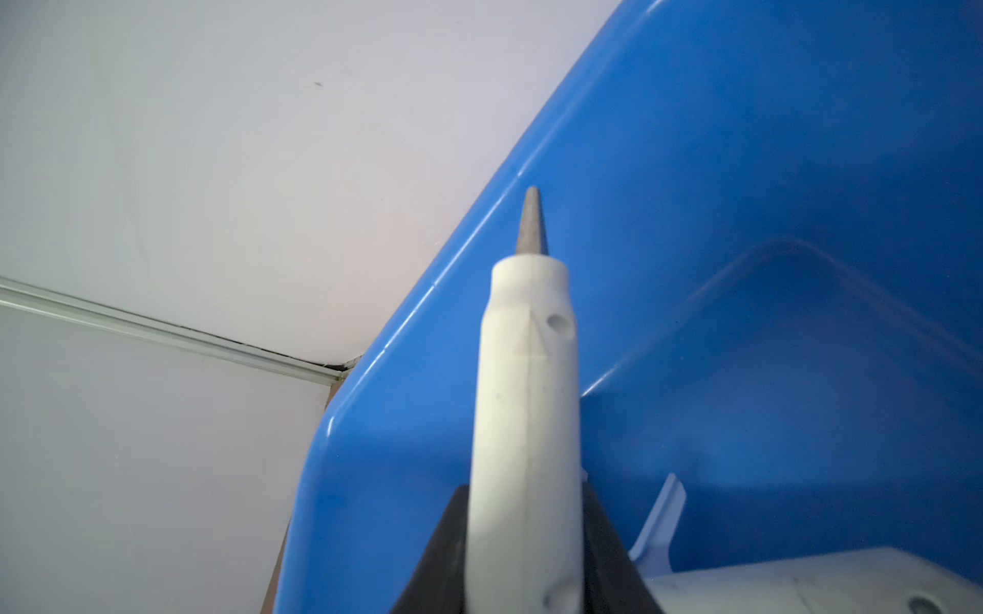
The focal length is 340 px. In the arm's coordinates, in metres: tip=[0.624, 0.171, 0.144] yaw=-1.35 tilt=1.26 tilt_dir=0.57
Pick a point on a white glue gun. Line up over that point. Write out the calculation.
White glue gun: at (524, 404)
Going straight down, the gripper lands at: (691, 539)
Gap right in the image: about 0.032 m, after correcting for the viewing angle (in raw pixels, the point is left of the landing spot)
Gap up in the image: about 0.010 m
Image right, in the arm's axes = (cos(yaw), sin(yaw)) = (cos(-1.35), sin(-1.35)) = (0.219, -0.976)
Image up, in the arm's axes = (-sin(yaw), cos(yaw)) = (0.976, 0.219)
Move = gap right * image right + gap up * image up = 0.032 * (0.219, -0.976) + 0.010 * (0.976, 0.219) = (0.017, -0.029) m
Target = tip + move = (0.624, 0.171) + (0.017, -0.029) = (0.641, 0.142) m
Length of the move = sqrt(0.017^2 + (-0.029)^2) = 0.034 m
Lined up before moving (within 0.02 m)? 0.034 >= 0.02, so no
